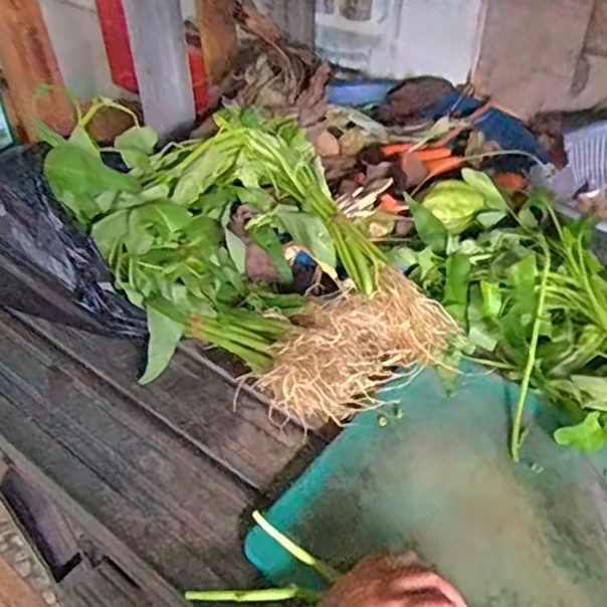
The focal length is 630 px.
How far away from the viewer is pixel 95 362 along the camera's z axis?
0.674m

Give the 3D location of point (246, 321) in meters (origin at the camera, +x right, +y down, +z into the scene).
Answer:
(-0.056, 0.017, 0.623)

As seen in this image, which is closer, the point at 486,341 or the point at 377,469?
the point at 377,469

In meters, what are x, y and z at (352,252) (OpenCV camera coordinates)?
(0.053, -0.055, 0.687)

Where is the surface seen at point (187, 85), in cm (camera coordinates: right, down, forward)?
(-16.3, -30.5, 88.4)

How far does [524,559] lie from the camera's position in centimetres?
49.5

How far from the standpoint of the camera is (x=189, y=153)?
71.0 centimetres

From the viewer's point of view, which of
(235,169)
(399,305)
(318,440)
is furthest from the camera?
(235,169)

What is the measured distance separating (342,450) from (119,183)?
34.6 cm

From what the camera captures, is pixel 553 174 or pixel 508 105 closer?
pixel 553 174

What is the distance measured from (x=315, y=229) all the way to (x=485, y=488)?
0.316 meters

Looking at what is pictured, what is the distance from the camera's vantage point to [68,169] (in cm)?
58.5

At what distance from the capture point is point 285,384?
0.547m

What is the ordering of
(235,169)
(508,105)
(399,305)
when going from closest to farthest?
(399,305), (235,169), (508,105)

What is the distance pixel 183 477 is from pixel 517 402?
0.318m

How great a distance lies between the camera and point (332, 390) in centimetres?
55.2

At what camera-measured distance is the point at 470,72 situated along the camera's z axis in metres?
0.997

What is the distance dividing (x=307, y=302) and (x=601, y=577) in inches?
13.69

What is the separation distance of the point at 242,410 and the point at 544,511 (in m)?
0.283

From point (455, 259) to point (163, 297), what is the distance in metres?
0.317

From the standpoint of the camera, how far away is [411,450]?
0.569 meters

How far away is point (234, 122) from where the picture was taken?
2.408 ft

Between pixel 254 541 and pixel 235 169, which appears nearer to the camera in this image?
pixel 254 541
